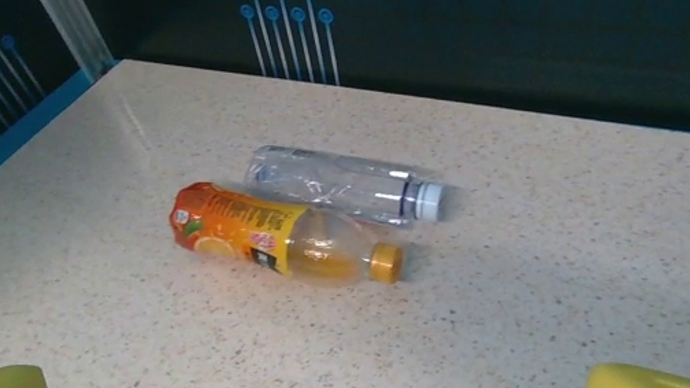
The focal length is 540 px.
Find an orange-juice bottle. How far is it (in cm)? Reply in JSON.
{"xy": [308, 243], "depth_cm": 42.2}
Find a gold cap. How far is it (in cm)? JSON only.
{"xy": [388, 257], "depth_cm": 40.6}
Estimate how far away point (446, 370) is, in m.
0.380
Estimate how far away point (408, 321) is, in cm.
41.4
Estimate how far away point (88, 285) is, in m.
0.511
